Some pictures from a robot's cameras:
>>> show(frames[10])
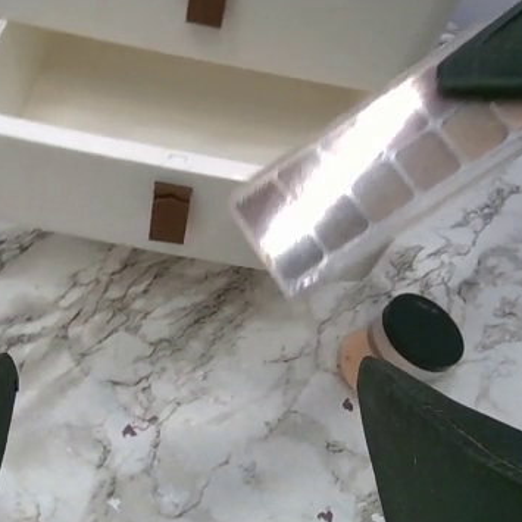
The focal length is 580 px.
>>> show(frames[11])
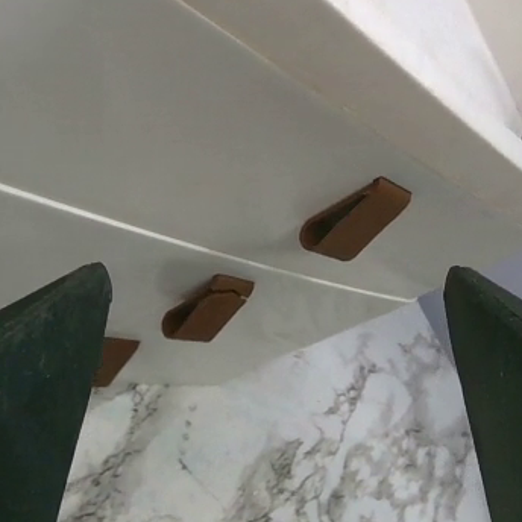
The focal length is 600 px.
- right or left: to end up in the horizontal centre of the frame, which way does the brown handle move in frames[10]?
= right
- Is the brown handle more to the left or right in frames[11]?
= right
